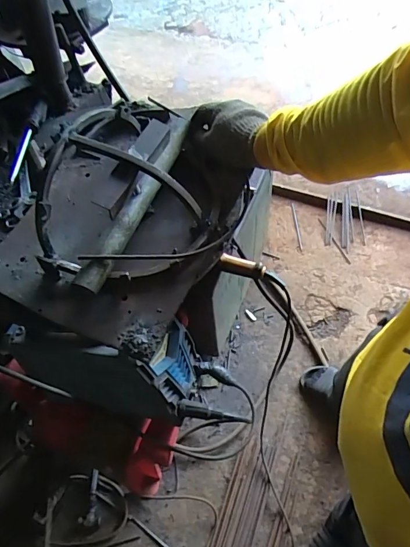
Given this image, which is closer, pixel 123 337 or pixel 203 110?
pixel 123 337

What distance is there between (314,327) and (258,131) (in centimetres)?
94.1

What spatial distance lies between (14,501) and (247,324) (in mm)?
829

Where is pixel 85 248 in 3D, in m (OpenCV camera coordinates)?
(-0.160, -0.034, 0.549)

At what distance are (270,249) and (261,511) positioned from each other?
83.1 cm

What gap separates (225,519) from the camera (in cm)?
108.9

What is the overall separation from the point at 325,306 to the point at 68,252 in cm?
102.8

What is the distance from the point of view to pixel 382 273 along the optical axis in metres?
1.425

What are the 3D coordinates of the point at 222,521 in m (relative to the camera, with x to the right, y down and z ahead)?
(0.045, 0.655, 1.087)

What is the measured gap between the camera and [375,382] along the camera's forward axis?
0.300 meters

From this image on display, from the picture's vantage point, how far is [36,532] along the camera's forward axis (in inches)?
41.78

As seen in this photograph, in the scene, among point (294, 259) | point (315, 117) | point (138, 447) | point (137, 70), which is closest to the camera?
point (315, 117)

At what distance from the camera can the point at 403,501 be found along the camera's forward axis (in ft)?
0.826

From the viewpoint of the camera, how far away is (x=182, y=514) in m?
1.092

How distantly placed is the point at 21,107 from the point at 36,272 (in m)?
0.336

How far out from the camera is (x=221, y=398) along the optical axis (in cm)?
123.8

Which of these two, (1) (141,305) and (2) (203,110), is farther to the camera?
(2) (203,110)

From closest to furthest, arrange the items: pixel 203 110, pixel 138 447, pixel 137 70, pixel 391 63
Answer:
pixel 391 63
pixel 203 110
pixel 138 447
pixel 137 70

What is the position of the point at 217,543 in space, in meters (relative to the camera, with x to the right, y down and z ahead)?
(0.032, 0.697, 1.062)

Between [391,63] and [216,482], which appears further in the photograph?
[216,482]

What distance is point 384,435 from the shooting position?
265mm

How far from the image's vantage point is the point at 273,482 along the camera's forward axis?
3.681 ft

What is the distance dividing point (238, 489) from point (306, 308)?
1.931 feet
